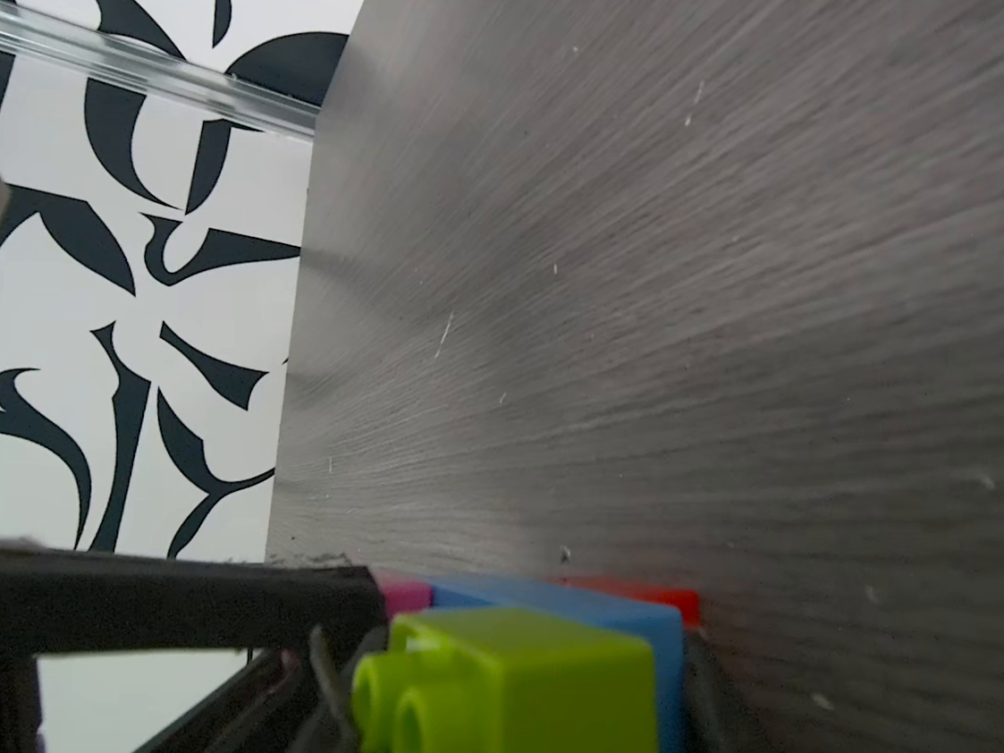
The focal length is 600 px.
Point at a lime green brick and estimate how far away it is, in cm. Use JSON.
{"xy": [502, 705], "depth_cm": 6.1}
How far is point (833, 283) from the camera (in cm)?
9.4
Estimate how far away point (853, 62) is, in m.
0.096
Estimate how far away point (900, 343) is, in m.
0.084
